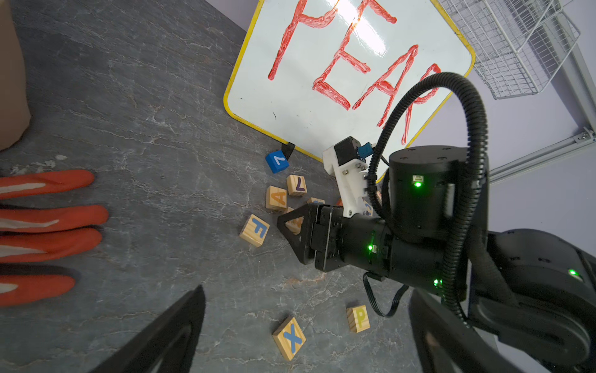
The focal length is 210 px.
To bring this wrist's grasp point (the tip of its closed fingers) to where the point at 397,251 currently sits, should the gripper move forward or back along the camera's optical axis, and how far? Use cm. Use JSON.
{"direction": "forward", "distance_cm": 8.1}

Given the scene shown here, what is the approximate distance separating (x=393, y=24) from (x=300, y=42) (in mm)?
143

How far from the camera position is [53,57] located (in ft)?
0.793

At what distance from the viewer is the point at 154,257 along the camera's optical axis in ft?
0.727

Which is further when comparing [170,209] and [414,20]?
[414,20]

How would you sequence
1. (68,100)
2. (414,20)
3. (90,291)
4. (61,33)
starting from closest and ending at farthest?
(90,291) → (68,100) → (61,33) → (414,20)

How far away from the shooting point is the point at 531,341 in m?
0.115

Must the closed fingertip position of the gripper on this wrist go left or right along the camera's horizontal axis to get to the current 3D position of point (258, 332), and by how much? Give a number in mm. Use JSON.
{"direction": "left", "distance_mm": 51}

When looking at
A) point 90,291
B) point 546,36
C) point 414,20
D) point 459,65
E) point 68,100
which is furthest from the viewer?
point 546,36

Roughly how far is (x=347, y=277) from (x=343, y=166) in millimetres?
212

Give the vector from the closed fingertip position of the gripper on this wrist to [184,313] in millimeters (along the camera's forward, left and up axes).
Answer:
(-12, 46, 2)

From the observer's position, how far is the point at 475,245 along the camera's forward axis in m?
0.141

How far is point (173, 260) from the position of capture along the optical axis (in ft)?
0.754

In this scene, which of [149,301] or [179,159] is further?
[179,159]

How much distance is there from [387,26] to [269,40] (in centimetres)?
17.7

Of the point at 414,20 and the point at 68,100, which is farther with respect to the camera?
the point at 414,20

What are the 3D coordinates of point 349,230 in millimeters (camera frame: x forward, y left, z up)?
(219, -51, -45)

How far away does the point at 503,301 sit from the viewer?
0.420 feet

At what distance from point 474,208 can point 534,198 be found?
0.836m

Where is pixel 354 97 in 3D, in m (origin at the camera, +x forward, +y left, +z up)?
(0.360, -0.092, 0.139)

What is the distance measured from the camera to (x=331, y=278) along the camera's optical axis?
34.4 centimetres

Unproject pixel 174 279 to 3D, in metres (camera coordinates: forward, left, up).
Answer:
(0.224, 0.135, -0.096)

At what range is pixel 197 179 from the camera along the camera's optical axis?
281mm

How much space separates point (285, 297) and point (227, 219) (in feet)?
0.416

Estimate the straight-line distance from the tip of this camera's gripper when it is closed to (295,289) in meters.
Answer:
0.224

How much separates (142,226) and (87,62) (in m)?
0.209

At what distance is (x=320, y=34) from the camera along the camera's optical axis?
0.982ft
